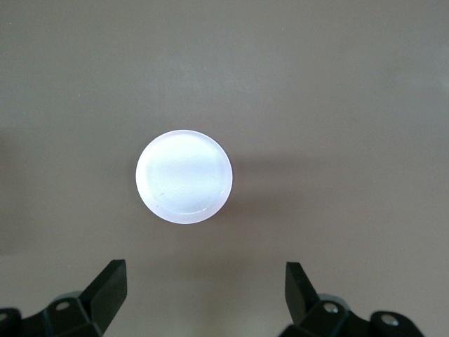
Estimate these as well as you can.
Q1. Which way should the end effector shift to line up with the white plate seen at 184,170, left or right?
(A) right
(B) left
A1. B

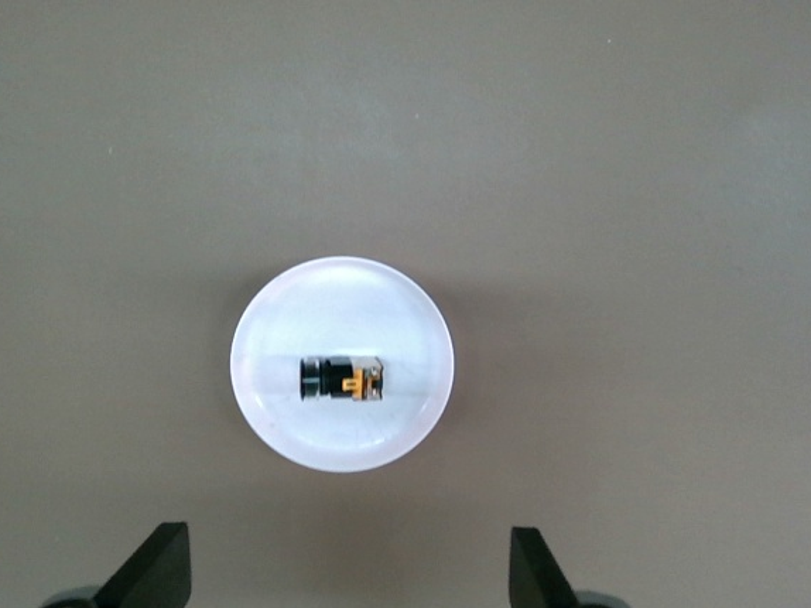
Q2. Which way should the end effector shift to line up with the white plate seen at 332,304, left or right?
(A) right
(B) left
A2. B

